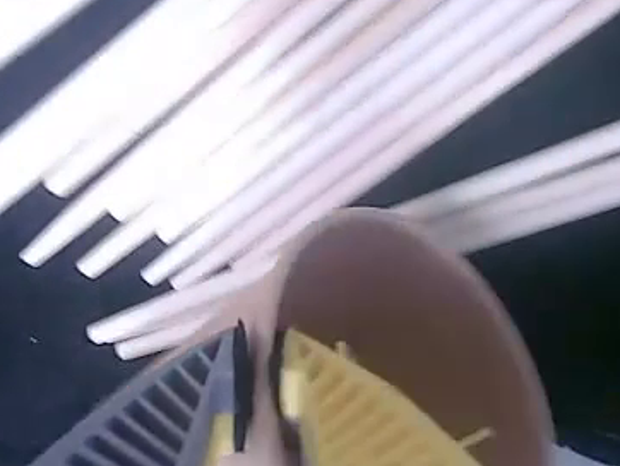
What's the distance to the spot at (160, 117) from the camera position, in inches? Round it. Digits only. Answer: 7
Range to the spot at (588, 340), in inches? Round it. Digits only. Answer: 8
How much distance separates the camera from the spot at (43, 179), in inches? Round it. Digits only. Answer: 7
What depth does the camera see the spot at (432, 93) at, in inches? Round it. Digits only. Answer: 7
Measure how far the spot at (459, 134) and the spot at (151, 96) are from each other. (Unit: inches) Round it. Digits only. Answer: 3
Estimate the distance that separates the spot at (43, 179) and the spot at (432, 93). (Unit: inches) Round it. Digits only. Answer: 4
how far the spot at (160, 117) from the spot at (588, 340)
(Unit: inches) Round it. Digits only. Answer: 5
